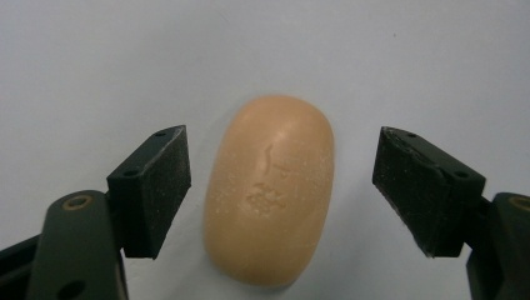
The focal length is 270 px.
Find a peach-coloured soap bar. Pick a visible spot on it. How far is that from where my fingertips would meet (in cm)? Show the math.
Where the fingertips would meet: pixel (277, 138), depth ≈ 10.8 cm
Peach-coloured soap bar: pixel (271, 179), depth ≈ 12.3 cm
Forward = object depth - fingertip depth = 12.3 - 10.8 = 1.5 cm
Right of the fingertips ≈ -0.2 cm
Down from the fingertips ≈ 1.8 cm
Distance = √(forward² + right² + down²) = √(1.5² + (-0.2)² + 1.8²) = 2.4 cm
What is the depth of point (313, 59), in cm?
16.6
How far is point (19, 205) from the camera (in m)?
0.14
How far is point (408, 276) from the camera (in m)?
0.14
